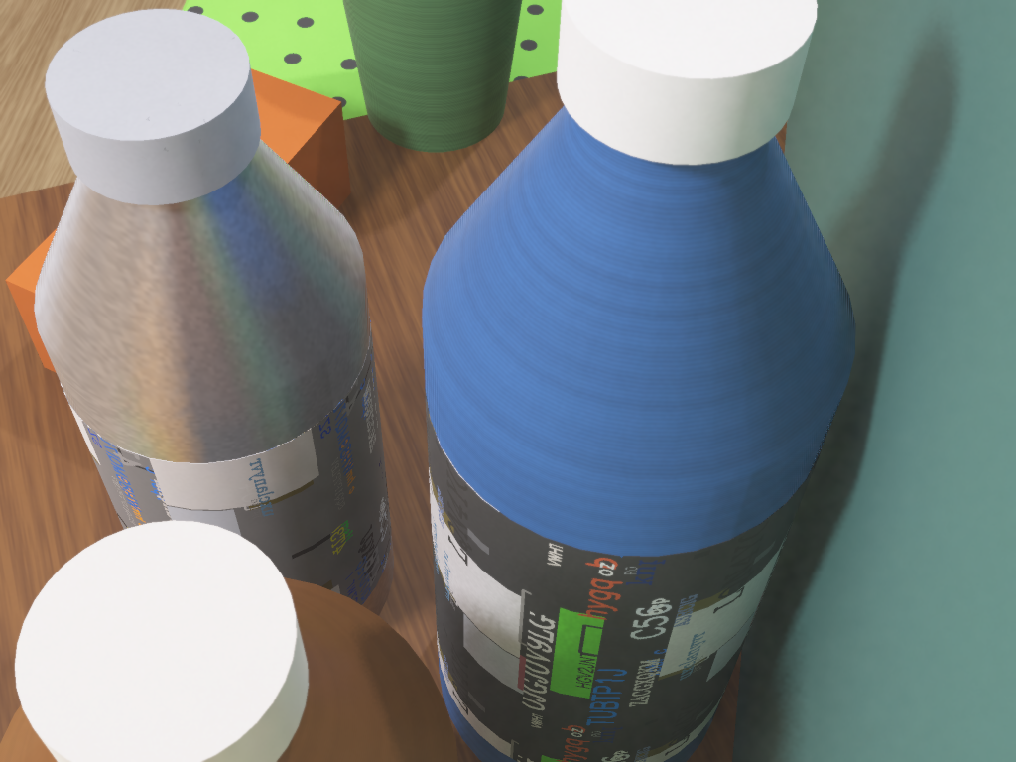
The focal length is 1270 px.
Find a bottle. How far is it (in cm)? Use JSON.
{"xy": [628, 386], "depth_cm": 16.9}
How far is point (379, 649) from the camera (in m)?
0.18
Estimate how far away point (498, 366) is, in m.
0.18
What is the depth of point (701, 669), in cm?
23.5
